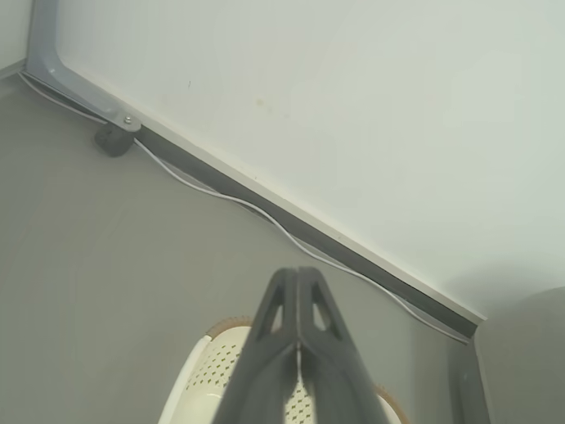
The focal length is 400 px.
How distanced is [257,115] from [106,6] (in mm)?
290

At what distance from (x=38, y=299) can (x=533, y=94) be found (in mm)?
745

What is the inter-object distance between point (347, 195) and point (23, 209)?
533mm

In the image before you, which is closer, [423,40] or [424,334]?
[423,40]

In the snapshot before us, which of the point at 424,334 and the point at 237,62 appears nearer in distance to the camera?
the point at 237,62

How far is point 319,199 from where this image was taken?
0.80m

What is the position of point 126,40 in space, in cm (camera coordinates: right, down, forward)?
(-25.8, -28.5, 68.1)

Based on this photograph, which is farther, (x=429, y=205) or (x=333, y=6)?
(x=429, y=205)

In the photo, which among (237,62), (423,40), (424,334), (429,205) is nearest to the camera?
(423,40)

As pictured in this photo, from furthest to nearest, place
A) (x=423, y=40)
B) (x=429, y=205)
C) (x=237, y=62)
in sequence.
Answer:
(x=429, y=205) → (x=237, y=62) → (x=423, y=40)

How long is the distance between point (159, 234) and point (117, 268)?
9.7 centimetres

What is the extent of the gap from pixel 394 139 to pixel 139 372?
1.718ft

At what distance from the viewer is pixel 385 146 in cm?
69.2

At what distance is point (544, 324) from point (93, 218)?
733mm

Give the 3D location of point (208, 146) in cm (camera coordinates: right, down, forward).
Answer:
(-14.0, -12.4, 78.1)

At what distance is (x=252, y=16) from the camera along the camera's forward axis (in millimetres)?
612

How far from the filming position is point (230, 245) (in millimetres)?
736

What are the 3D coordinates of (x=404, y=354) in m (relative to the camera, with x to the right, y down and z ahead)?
(0.237, 0.277, 0.764)

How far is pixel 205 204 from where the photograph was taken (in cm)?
77.5

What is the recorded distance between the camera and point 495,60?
0.57 m

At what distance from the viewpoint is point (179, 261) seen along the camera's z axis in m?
0.66

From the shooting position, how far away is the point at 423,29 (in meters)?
0.56

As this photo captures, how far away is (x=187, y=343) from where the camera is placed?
56.9 centimetres
